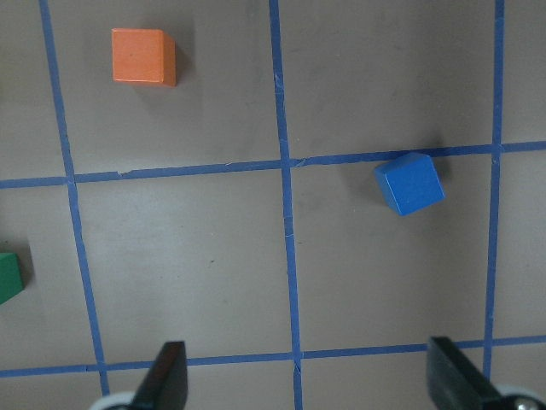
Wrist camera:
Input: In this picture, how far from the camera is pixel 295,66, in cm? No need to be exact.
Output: about 43 cm
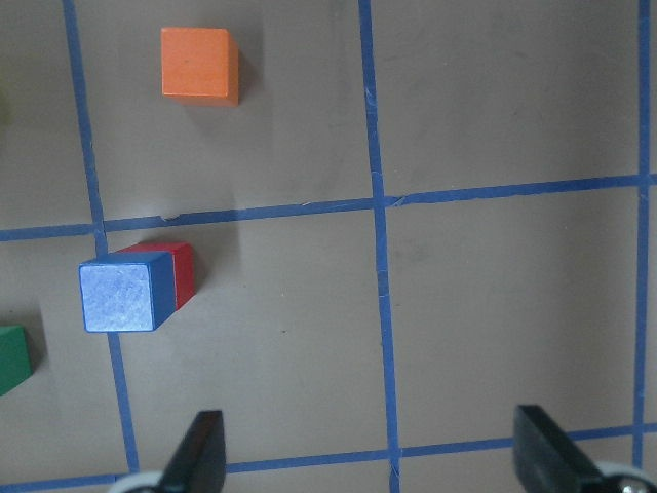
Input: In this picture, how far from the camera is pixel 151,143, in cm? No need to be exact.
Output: about 41 cm
